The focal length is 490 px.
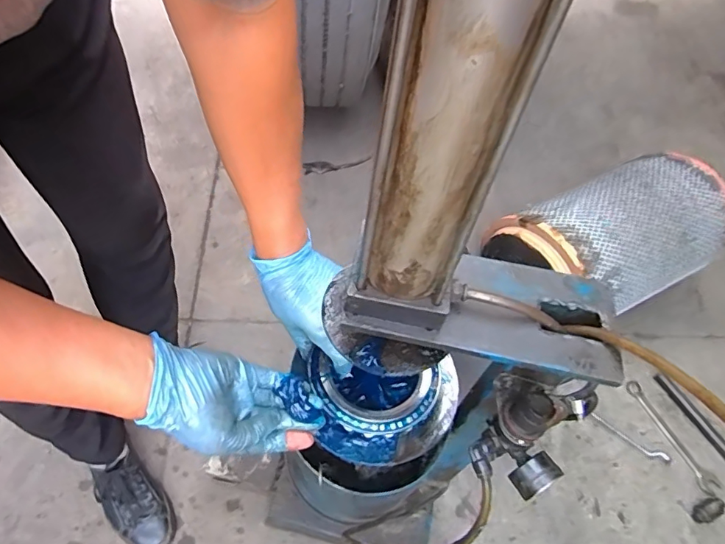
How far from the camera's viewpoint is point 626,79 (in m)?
1.68

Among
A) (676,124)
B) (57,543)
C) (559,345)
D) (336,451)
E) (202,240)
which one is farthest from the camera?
(676,124)

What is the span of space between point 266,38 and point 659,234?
3.006 feet

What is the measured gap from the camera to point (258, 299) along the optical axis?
1140 mm

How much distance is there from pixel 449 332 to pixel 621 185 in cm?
82.8

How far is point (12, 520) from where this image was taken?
2.634 ft

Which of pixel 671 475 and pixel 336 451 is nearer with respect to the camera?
pixel 336 451

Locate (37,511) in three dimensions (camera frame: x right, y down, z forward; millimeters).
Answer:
(-580, 429, 819)

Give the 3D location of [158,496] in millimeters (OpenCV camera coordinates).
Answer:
(-357, 392, 823)

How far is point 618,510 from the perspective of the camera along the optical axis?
0.94m

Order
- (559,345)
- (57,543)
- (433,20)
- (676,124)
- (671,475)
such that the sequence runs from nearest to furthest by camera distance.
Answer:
1. (433,20)
2. (559,345)
3. (57,543)
4. (671,475)
5. (676,124)

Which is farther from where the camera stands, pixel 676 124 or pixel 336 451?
pixel 676 124

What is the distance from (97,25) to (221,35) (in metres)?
0.24

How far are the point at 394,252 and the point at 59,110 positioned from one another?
0.44 meters

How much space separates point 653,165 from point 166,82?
1266 millimetres

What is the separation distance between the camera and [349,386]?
1.787 feet

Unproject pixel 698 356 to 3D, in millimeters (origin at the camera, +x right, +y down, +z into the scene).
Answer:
(696, 177, 1116)

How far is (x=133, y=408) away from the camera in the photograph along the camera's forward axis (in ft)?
1.15

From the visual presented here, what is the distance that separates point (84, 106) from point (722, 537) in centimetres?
122.4

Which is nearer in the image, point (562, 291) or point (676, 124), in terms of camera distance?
point (562, 291)

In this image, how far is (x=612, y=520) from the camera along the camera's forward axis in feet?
3.05

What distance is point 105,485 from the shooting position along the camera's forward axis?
2.606ft

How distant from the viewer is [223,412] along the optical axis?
15.42 inches
